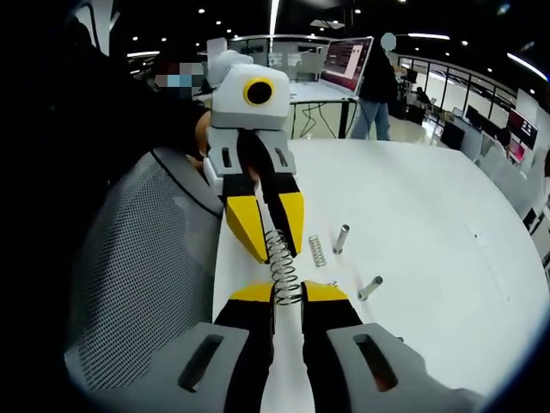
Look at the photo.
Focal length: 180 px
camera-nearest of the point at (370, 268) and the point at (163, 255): the point at (163, 255)
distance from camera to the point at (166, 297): 183 millimetres
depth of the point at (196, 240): 276 millimetres
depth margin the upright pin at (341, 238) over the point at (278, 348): 77 millimetres
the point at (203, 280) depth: 257 millimetres
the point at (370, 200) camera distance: 365 millimetres
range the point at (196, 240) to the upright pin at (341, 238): 230 millimetres
